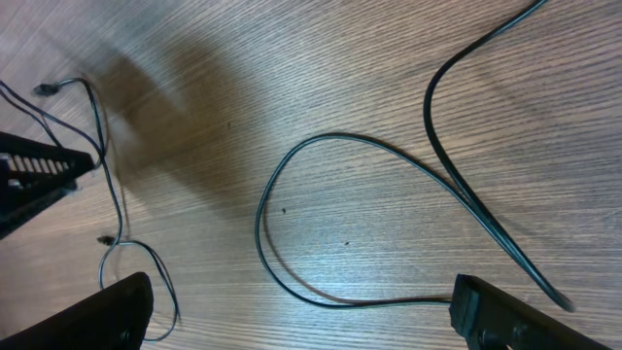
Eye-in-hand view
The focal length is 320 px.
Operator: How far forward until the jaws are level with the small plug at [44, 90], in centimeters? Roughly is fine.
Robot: ~27 cm
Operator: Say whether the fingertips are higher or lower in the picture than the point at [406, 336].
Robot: higher
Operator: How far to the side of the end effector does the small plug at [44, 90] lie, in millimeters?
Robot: left: 287 mm
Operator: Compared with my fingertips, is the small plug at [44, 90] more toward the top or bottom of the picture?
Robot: top
